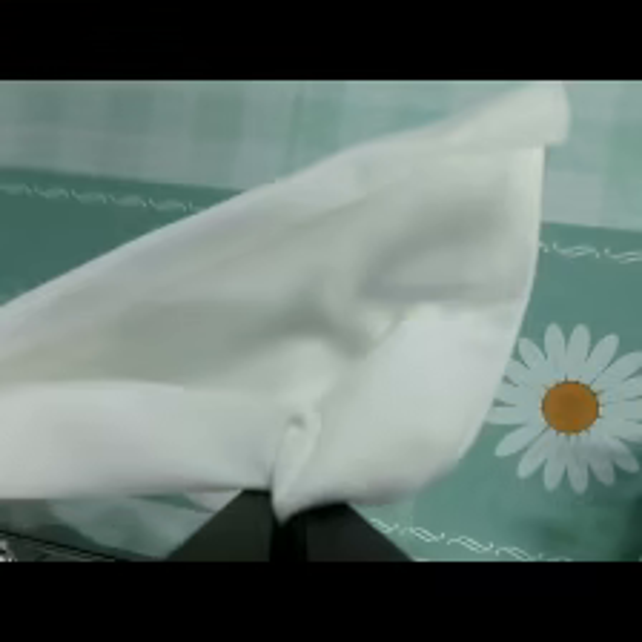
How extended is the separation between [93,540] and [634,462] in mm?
422

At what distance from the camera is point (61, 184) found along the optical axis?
57.6cm

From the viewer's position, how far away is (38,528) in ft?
1.817

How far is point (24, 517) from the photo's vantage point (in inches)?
21.92

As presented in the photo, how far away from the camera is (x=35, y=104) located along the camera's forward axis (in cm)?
58.5

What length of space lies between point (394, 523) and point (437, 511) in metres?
0.034

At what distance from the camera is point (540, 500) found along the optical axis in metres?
0.491

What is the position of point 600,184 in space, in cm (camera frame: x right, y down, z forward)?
(23.9, -12.8, 49.1)

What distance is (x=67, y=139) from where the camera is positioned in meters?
0.578

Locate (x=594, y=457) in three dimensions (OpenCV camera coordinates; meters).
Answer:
(0.231, 0.074, 0.482)

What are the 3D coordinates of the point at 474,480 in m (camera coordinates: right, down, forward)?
(0.149, 0.094, 0.500)

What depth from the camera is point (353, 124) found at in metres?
0.533

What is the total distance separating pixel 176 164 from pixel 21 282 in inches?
6.72

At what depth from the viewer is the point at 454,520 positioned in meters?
0.503

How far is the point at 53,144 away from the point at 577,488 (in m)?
0.516

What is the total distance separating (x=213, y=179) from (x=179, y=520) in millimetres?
283

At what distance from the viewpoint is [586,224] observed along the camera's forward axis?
0.491 metres

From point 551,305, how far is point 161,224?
318 mm
